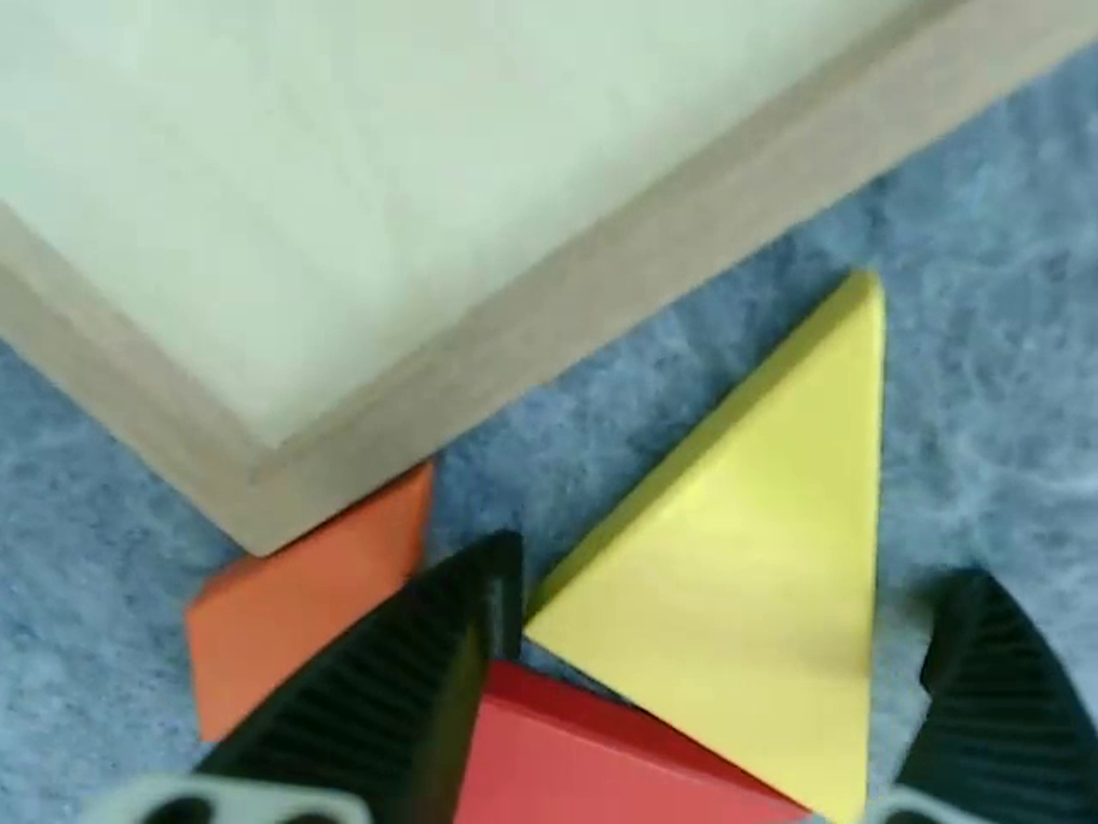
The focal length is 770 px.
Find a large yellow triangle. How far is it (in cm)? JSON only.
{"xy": [714, 601], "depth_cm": 10.4}
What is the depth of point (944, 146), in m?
0.079
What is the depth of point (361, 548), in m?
0.105
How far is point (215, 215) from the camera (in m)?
0.088
